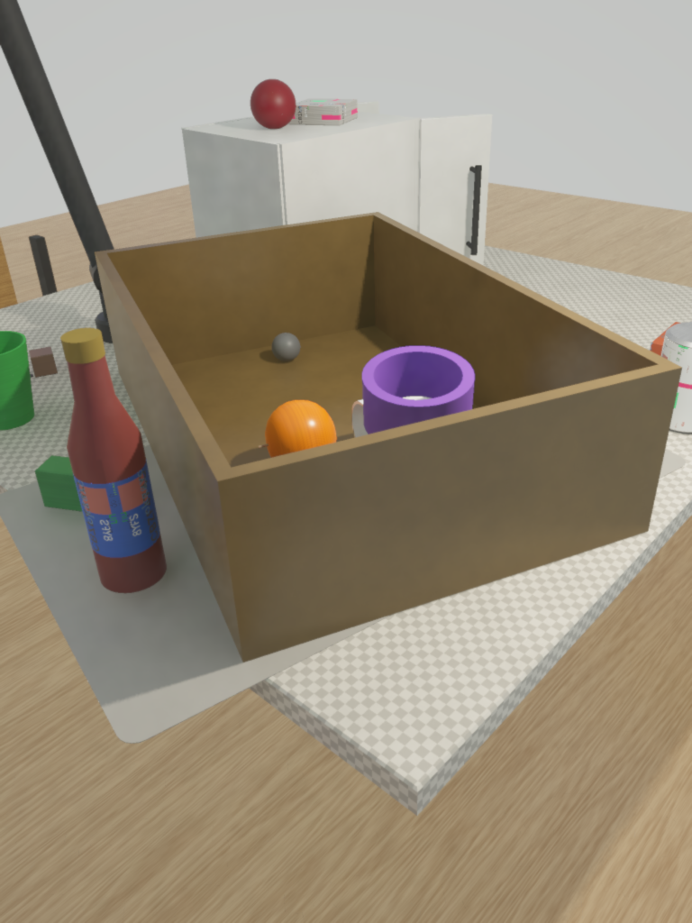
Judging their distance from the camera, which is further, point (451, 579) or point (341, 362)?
point (341, 362)

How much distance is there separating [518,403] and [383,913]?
0.98 m

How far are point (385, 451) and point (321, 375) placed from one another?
50.0 cm

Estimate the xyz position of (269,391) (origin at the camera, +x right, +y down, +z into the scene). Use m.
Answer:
(-0.099, -0.091, 1.020)

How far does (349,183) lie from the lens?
1.15 m

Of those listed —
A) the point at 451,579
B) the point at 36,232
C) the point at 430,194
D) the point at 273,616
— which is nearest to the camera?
the point at 273,616

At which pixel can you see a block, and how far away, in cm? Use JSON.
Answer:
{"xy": [42, 361], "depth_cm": 108.3}

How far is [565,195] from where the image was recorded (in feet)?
17.03

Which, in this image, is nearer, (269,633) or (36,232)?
(269,633)

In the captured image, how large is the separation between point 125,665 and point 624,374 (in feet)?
1.53

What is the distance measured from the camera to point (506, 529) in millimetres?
665

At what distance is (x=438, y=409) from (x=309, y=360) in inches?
19.43

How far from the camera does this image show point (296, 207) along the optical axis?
3.594ft

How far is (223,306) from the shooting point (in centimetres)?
109.3

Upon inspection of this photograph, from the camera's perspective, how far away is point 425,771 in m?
0.53

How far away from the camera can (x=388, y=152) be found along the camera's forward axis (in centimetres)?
117.7

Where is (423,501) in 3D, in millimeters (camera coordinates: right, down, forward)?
(61, 31, 612)

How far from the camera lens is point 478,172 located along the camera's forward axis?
121.2 centimetres
